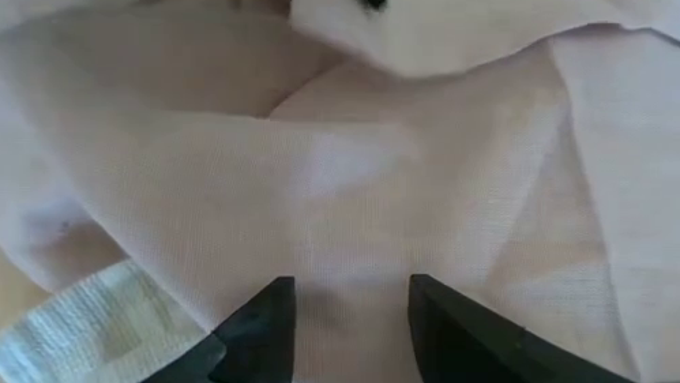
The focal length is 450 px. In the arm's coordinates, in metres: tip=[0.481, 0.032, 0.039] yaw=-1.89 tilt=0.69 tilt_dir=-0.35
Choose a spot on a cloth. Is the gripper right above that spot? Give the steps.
Cloth: pixel (533, 177)
Spot straight below the gripper: (352, 306)
Error right in the picture ≈ 0.054 m
Error up in the picture ≈ 0.039 m
Picture right, in the arm's axes = (cos(yaw), sin(yaw)) = (cos(-1.89), sin(-1.89)) = (-0.314, -0.949)
Picture up, in the arm's axes = (-sin(yaw), cos(yaw)) = (0.949, -0.314)
Move = error right × picture right + error up × picture up = 0.054 × (-0.314, -0.949) + 0.039 × (0.949, -0.314) = (0.020, -0.063) m
New position = tip + move = (0.481, 0.032) + (0.020, -0.063) = (0.501, -0.031) m
Distance to move = √(0.020² + (-0.063)²) = 0.066 m
Lined up (within 0.02 m)? 0.066 ≥ 0.02, so no
